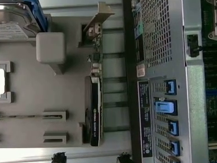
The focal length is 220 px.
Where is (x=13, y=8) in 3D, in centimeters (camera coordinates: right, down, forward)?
(-9.2, -7.0, 21.1)

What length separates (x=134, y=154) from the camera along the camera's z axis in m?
0.352

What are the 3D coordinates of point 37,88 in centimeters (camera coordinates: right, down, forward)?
(-11.3, 1.1, 34.6)

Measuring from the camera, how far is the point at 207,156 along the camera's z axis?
207 mm

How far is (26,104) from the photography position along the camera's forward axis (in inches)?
13.46

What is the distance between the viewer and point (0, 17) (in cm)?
22.6

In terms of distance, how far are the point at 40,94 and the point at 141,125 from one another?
166mm

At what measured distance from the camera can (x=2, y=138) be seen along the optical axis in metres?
0.334

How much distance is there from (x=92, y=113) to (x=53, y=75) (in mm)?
107

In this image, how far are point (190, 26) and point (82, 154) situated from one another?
25.2 centimetres

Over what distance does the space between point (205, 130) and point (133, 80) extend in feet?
0.542

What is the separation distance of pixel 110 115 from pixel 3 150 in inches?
7.29

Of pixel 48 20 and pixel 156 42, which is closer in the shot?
pixel 156 42

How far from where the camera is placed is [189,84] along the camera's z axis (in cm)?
20.8

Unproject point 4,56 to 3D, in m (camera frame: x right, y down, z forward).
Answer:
(-0.164, -0.040, 0.340)

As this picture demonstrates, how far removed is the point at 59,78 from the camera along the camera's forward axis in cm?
35.2

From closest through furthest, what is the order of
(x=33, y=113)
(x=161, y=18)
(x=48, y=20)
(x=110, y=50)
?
(x=161, y=18) < (x=48, y=20) < (x=33, y=113) < (x=110, y=50)

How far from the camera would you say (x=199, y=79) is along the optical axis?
0.209m

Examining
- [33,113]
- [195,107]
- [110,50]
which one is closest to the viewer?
[195,107]

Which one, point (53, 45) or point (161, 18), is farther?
point (161, 18)

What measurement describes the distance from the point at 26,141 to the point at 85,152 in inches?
3.89

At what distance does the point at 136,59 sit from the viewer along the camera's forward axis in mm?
360

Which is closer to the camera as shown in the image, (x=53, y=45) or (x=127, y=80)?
(x=53, y=45)
